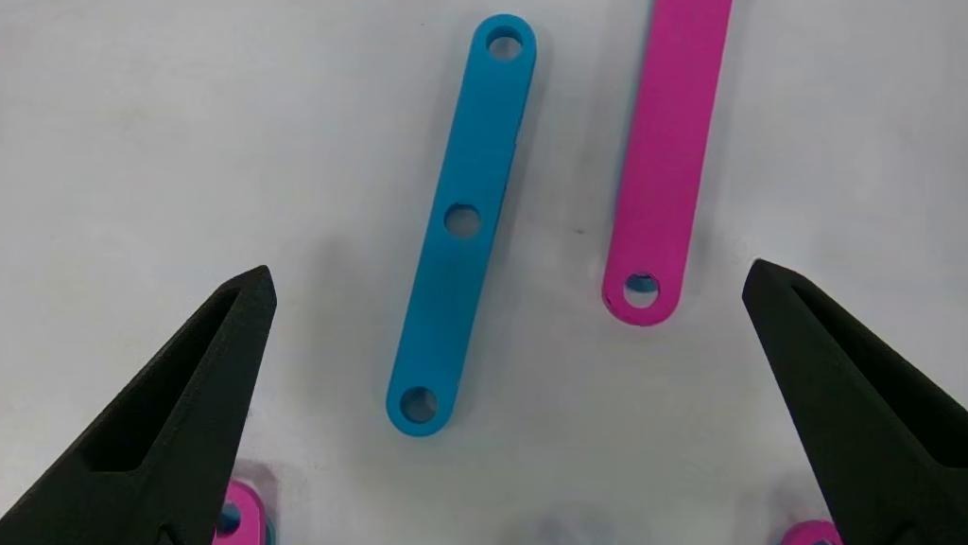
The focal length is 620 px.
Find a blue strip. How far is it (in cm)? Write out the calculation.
Position in the image: (426, 372)
Edge pixels: (412, 434), (512, 16)
Apparent size = √((512 − 412)² + (434 − 16)²) = 430 px
Real size ≈ 11.8 cm
Depth = focal length × real size / apparent size = 620 × 11.8 / 430 = 17.0 cm
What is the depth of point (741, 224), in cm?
17.5
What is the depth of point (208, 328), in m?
0.10
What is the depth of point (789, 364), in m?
0.11
